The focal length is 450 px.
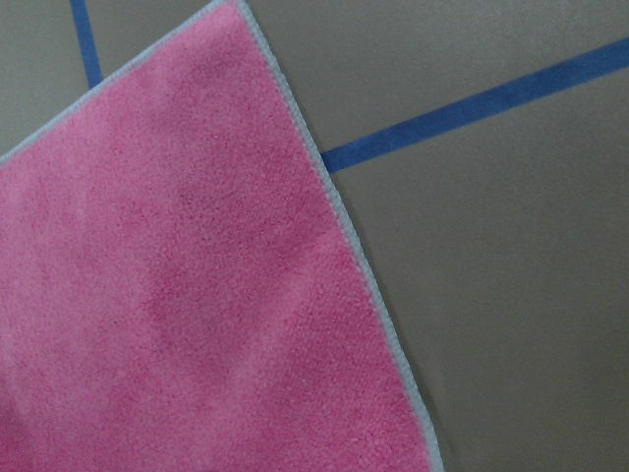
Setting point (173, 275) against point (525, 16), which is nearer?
point (525, 16)

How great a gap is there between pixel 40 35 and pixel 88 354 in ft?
0.601

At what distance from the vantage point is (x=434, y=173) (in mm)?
180

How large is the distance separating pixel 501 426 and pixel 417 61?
0.145 metres

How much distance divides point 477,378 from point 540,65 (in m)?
0.120

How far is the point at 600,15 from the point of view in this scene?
6.36 inches

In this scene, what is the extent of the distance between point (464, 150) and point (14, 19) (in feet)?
0.892

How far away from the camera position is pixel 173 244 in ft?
0.729

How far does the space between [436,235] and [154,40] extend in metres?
0.172

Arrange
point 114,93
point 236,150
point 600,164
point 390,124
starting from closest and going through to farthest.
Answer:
point 600,164, point 390,124, point 236,150, point 114,93

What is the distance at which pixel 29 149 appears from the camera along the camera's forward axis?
260mm

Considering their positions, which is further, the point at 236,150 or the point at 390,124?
the point at 236,150

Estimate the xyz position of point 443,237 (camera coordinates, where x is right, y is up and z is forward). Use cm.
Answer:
(5.1, -0.1, 17.9)

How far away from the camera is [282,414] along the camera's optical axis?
197 millimetres

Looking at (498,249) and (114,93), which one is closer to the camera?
(498,249)

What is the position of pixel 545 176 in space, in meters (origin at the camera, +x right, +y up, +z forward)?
(0.085, 0.021, 0.166)

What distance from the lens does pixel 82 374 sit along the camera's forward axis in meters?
0.238

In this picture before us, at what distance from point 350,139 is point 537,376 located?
0.117 meters

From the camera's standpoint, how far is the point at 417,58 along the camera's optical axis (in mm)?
184

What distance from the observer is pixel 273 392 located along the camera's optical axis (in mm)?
199

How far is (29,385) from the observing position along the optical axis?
0.251 m

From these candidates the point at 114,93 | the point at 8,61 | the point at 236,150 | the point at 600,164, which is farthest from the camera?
the point at 8,61

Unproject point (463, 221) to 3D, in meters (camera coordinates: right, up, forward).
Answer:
(0.058, 0.005, 0.176)
